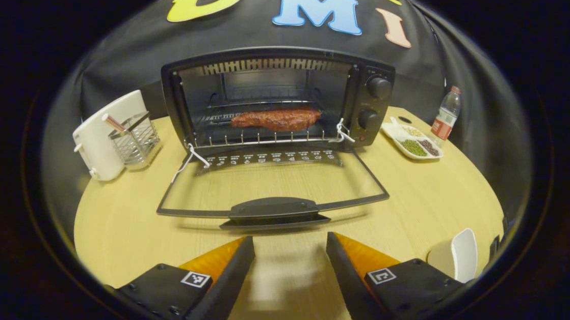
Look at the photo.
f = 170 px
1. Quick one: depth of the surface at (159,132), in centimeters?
39.5 cm.
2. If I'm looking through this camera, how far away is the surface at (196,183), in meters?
0.237 m.
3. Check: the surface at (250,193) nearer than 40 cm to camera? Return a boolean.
True
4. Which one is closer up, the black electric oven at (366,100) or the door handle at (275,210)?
The door handle.
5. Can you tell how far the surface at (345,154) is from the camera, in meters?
0.295 m.
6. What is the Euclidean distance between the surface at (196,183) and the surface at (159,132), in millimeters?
330 mm.
